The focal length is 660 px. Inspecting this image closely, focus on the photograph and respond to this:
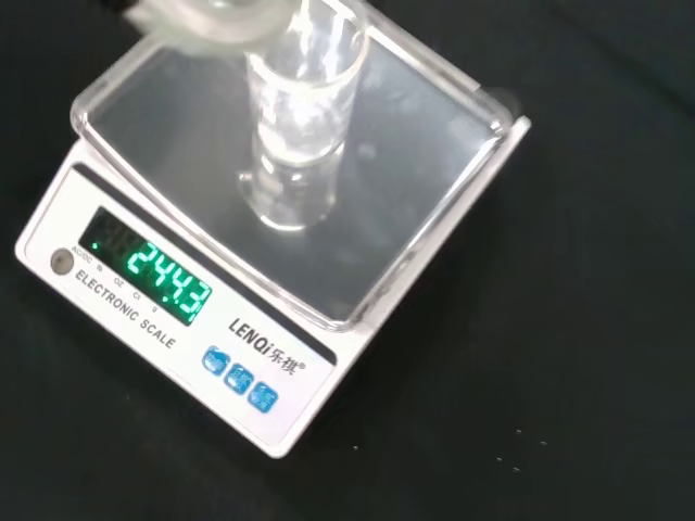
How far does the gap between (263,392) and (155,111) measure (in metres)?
0.156

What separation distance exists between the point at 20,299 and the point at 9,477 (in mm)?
97

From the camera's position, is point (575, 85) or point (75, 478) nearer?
point (75, 478)

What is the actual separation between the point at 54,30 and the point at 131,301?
202 mm

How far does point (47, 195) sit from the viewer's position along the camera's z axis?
0.362m

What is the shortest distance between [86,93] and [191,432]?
0.619ft

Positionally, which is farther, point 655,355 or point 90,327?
point 655,355

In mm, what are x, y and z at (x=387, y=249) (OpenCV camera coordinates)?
(19, -6, 337)

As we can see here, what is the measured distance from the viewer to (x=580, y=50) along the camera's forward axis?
0.479m

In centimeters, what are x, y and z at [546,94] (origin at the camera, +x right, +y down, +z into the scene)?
(13.6, -11.6, 46.4)

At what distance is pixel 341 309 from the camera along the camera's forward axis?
12.78 inches

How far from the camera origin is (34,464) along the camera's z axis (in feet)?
1.173

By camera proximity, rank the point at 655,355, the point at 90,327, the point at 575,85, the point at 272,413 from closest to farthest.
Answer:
the point at 272,413 < the point at 90,327 < the point at 655,355 < the point at 575,85

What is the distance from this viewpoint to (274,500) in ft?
1.205

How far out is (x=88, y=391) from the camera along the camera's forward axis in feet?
1.219

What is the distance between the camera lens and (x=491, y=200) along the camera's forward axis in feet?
1.428

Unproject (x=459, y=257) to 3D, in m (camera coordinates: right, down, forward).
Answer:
(0.069, -0.002, 0.421)

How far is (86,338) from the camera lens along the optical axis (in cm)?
38.0

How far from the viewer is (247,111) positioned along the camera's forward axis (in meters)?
0.350

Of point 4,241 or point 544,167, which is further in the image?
point 544,167

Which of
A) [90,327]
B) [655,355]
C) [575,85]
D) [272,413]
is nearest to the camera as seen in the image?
[272,413]

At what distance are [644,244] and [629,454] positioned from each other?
0.135 meters

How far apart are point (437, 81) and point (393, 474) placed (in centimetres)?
22.1
